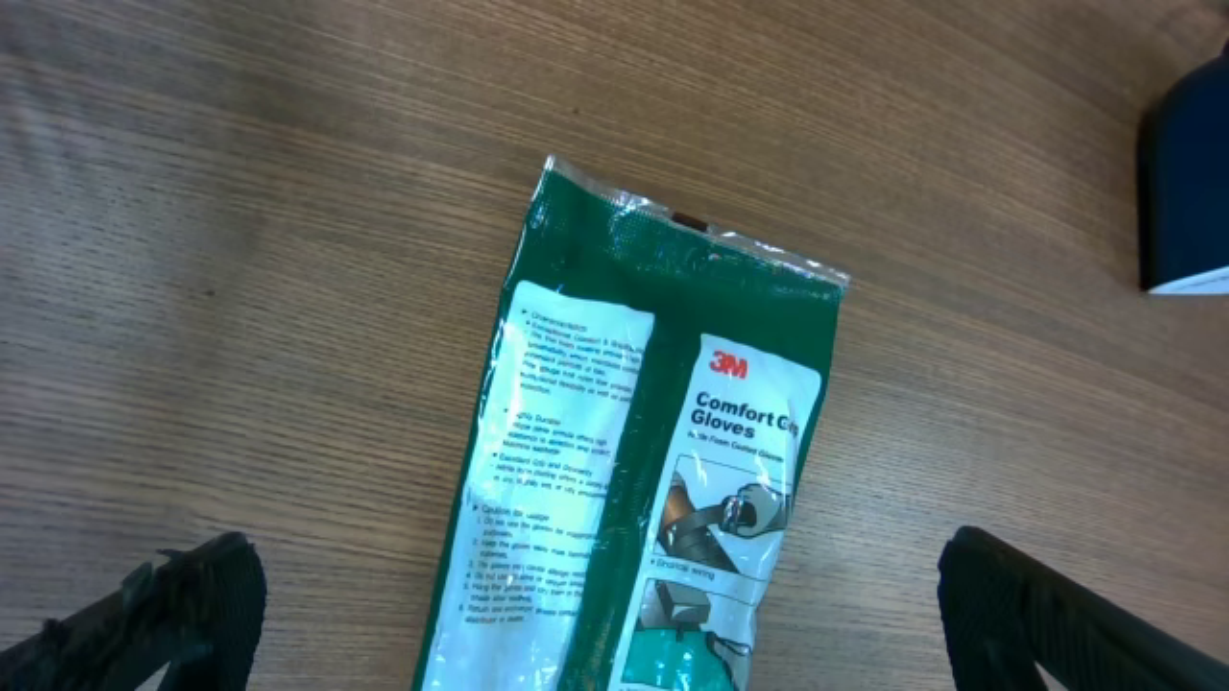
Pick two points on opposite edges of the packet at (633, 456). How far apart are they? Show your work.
True size ~ 12.6 cm
Opposite edges: (474, 420), (793, 492)
Apparent size = sqrt((793 - 474)**2 + (492 - 420)**2) = 327 px
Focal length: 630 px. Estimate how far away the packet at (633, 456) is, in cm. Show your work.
Depth = focal length * true size / apparent size = 630 * 12.6 / 327 = 24.3 cm
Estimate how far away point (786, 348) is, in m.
0.249
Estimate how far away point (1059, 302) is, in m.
0.319
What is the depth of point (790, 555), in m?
0.262
